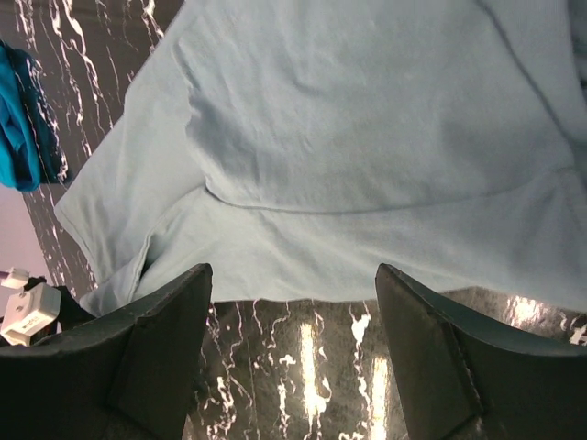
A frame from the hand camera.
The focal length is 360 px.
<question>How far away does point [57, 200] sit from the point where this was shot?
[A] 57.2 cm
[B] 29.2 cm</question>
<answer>[A] 57.2 cm</answer>
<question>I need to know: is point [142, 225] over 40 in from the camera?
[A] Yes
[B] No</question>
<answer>[B] No</answer>
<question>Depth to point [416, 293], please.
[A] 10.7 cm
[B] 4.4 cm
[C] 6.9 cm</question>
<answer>[A] 10.7 cm</answer>
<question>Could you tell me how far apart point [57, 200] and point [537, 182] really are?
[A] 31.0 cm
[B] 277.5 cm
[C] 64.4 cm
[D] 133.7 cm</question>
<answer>[C] 64.4 cm</answer>
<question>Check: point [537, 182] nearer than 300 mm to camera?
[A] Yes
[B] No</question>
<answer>[A] Yes</answer>
